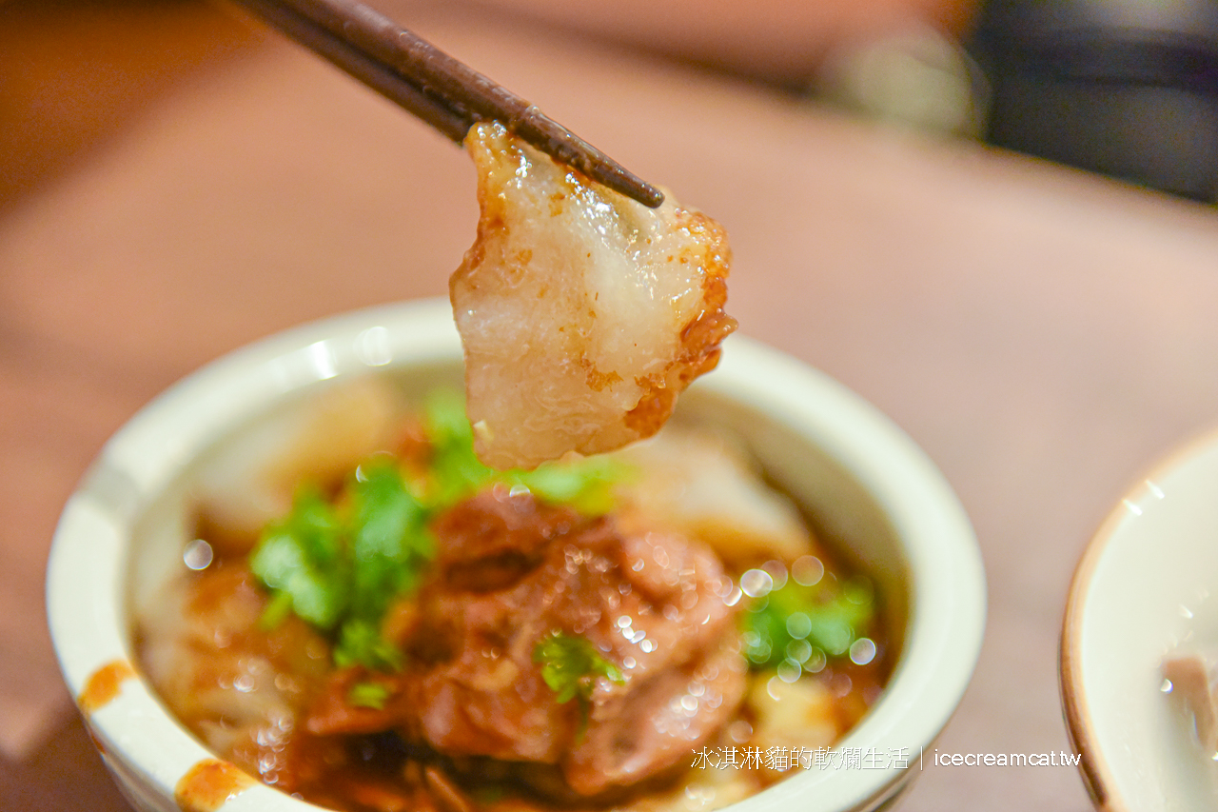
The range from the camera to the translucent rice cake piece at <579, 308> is 175 mm.
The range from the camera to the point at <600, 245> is 173 mm.
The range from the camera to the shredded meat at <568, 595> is 190 mm.
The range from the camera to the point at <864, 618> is 209 mm.
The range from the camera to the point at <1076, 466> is 267 mm.
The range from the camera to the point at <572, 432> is 183 mm.
